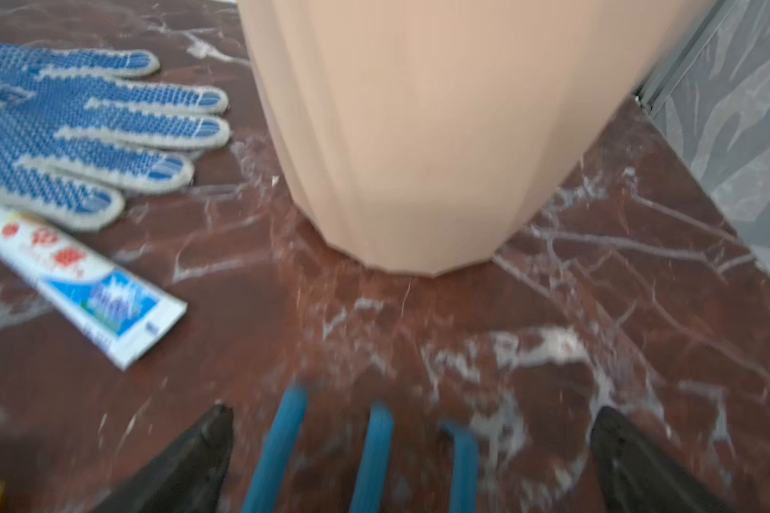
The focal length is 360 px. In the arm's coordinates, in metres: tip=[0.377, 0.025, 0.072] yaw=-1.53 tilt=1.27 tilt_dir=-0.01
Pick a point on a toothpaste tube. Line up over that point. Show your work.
Toothpaste tube: at (121, 312)
Going straight down, the gripper lands at: (387, 478)
Gap right in the image ≈ -0.116 m
Gap up in the image ≈ 0.048 m
Image right, in the arm's axes = (cos(yaw), sin(yaw)) = (cos(-1.53), sin(-1.53)) = (0.041, -0.999)
Image up, in the arm's axes = (-sin(yaw), cos(yaw)) = (0.999, 0.041)
Move = gap right × image right + gap up × image up = -0.116 × (0.041, -0.999) + 0.048 × (0.999, 0.041) = (0.043, 0.118) m
Goal = tip + move = (0.377, 0.025) + (0.043, 0.118) = (0.420, 0.143) m
Distance to move = √(0.043² + 0.118²) = 0.126 m
Lined up before moving (within 0.02 m)? 0.126 ≥ 0.02, so no
